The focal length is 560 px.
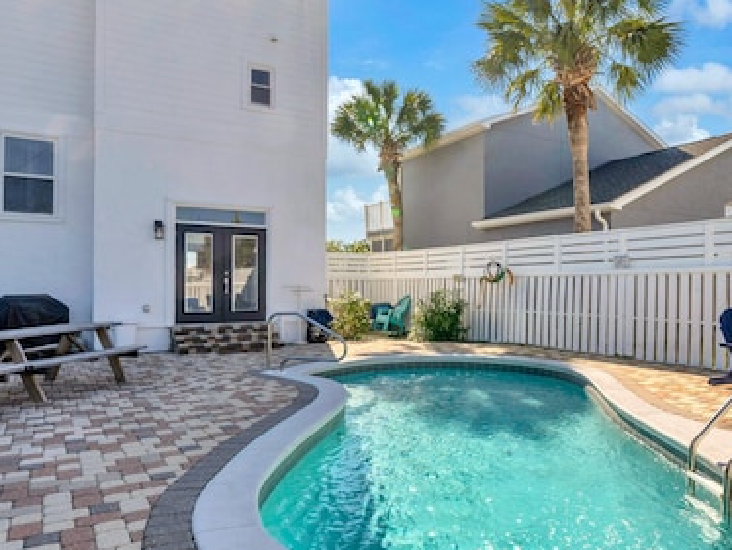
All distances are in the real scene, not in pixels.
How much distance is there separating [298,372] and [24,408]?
3.27 m

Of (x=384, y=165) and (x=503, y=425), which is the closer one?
(x=503, y=425)

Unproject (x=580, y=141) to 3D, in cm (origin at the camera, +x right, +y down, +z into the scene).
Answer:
(504, -308, 1274)

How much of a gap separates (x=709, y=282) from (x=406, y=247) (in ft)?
46.7

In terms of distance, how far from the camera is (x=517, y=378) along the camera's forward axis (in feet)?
28.4

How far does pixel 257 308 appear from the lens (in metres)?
12.3

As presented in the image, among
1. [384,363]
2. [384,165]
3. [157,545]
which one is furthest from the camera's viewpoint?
[384,165]

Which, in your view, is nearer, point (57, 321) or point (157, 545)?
point (157, 545)

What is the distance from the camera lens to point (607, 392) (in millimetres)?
6372

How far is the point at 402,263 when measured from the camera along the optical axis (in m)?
14.7

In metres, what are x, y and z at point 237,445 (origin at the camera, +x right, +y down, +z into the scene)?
(-1.00, 1.39, 4.68)

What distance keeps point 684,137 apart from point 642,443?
17.1 meters

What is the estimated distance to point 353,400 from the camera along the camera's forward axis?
24.2ft

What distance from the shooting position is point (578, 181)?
504 inches

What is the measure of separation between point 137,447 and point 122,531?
1.70m

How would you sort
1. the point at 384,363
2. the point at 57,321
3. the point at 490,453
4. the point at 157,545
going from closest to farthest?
the point at 157,545, the point at 490,453, the point at 384,363, the point at 57,321

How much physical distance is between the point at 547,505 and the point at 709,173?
48.9 feet

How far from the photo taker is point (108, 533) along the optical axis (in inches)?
125

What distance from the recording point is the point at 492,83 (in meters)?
13.3

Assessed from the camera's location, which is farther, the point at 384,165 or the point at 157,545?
the point at 384,165

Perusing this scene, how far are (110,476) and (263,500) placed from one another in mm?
1101

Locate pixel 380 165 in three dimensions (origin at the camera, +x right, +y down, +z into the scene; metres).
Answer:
(0.65, -3.80, 20.04)

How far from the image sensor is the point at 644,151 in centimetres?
1897
